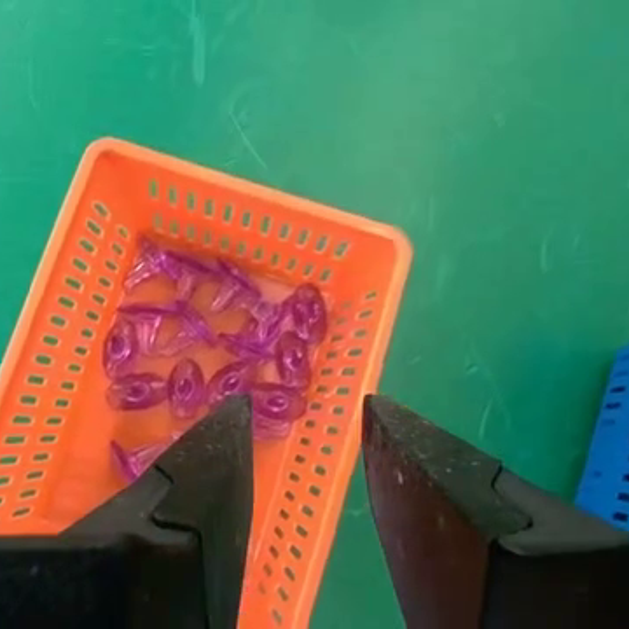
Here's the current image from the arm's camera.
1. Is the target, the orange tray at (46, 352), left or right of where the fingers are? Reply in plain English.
For the orange tray at (46, 352), it's left.
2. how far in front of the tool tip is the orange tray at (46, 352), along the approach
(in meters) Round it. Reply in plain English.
Still 0.08 meters.
